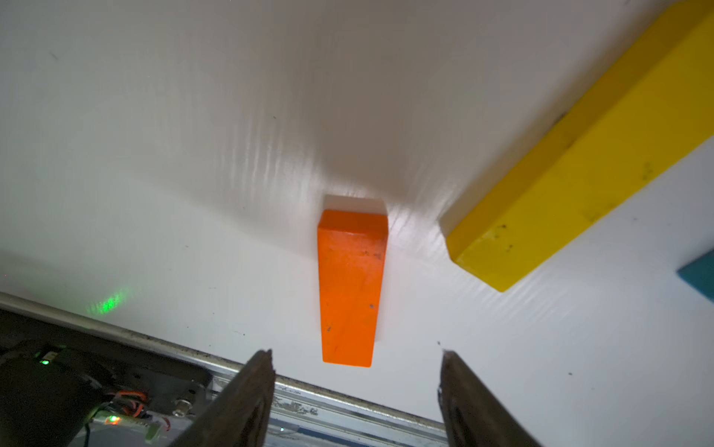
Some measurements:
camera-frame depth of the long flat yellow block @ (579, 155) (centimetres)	7.6
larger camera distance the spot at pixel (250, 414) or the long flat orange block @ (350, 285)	long flat orange block @ (350, 285)
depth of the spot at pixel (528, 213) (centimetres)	8.6
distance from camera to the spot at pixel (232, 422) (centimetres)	6.6
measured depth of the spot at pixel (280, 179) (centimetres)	10.4
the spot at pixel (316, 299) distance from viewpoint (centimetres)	14.0
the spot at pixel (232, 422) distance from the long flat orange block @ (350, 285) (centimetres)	5.9
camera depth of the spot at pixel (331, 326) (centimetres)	12.8
